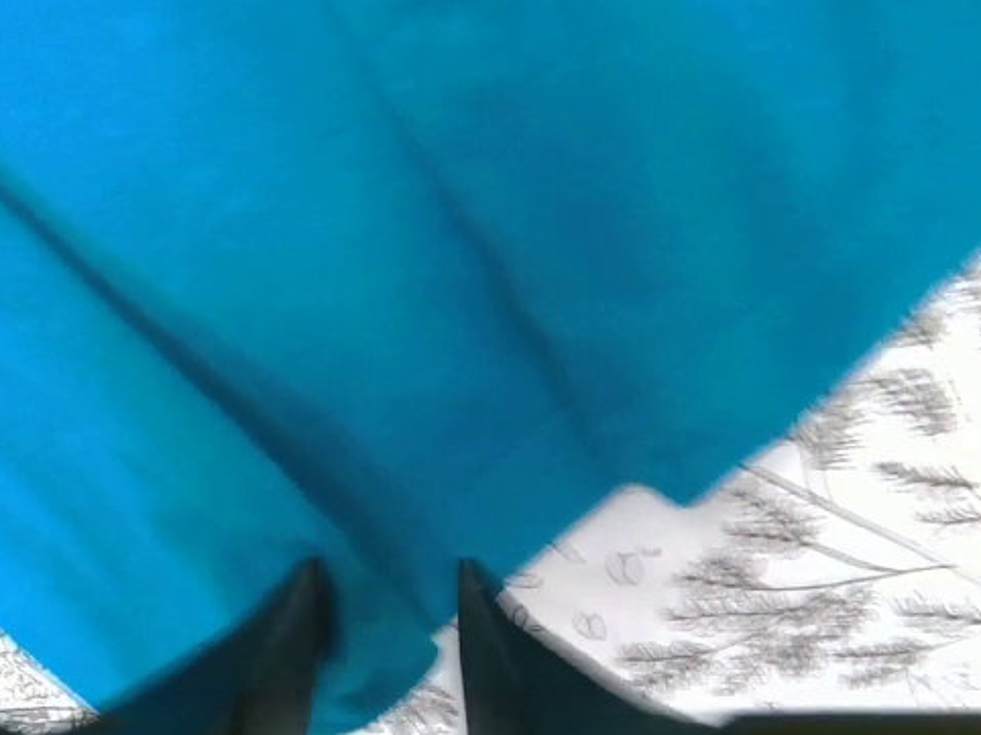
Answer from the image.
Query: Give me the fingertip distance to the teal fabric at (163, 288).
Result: 6.6 cm.
